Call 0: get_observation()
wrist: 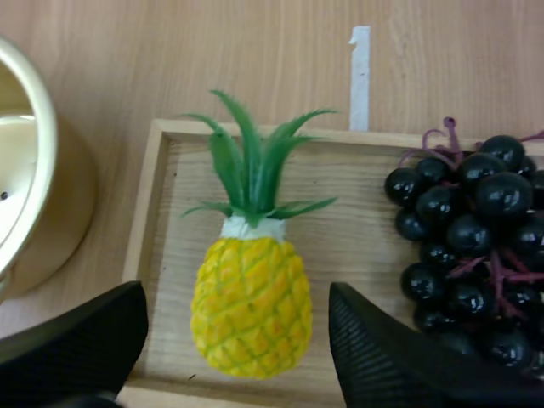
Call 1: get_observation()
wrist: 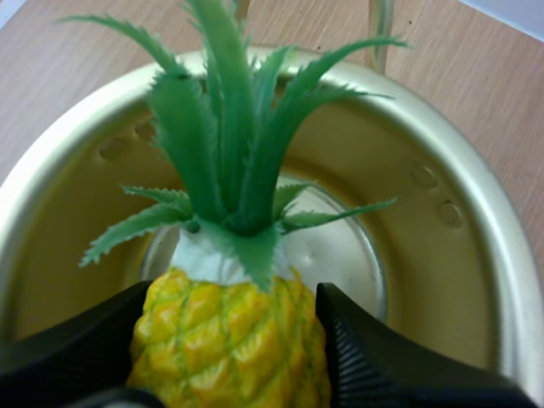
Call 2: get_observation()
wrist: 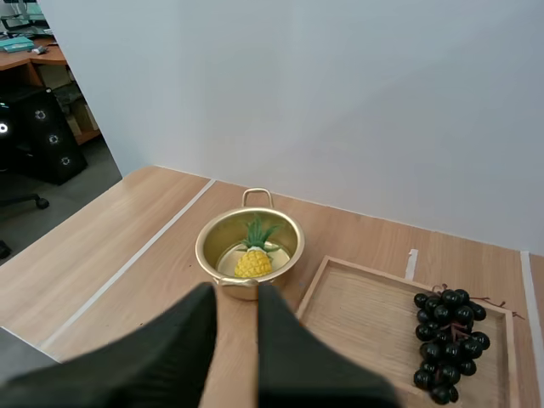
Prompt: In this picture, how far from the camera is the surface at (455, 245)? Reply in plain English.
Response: About 0.566 m from the camera.

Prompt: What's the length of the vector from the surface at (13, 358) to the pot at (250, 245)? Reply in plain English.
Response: Approximately 1.103 m.

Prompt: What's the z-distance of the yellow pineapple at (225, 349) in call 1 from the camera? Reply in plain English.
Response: Maybe 0.073 m.

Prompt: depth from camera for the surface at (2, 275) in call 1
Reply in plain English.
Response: 0.097 m.

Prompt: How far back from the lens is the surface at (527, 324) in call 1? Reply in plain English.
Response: The depth is 0.089 m.

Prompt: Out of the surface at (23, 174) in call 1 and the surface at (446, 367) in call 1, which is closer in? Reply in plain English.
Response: The surface at (446, 367) in call 1, by the look of it.

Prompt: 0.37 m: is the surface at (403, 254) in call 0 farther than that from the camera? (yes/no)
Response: No.

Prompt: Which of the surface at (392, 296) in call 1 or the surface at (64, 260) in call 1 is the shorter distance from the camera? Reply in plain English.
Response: That's the surface at (64, 260) in call 1.

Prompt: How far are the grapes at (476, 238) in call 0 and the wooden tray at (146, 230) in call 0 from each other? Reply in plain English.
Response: Close to 0.172 m.

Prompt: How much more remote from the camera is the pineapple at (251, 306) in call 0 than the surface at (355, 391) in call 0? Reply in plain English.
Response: About 0.048 m.

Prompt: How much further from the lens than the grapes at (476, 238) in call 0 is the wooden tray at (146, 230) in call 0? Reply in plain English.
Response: About 0.048 m.

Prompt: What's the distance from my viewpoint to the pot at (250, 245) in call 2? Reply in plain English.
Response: 0.528 m.

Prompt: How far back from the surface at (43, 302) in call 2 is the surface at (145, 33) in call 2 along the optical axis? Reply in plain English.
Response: Something like 0.081 m.

